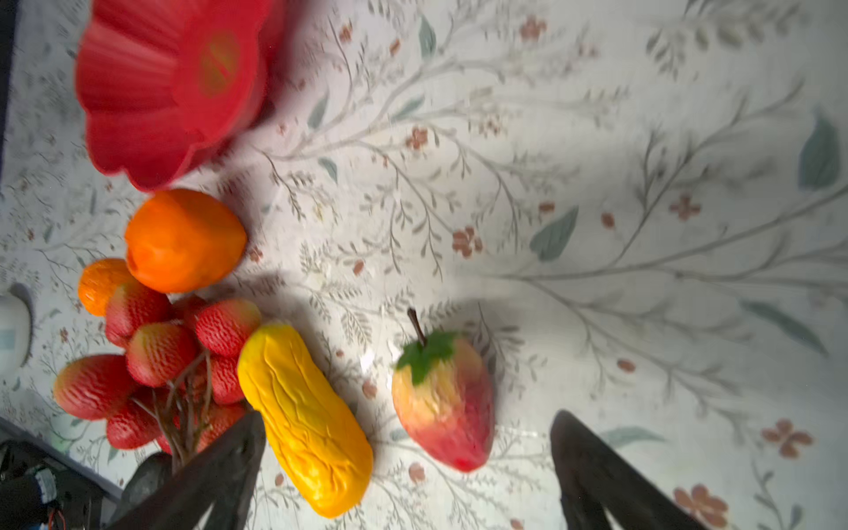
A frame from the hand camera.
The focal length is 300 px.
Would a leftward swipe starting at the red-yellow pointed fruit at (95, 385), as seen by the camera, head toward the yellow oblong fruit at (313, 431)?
no
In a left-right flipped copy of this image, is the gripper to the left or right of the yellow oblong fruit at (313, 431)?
left
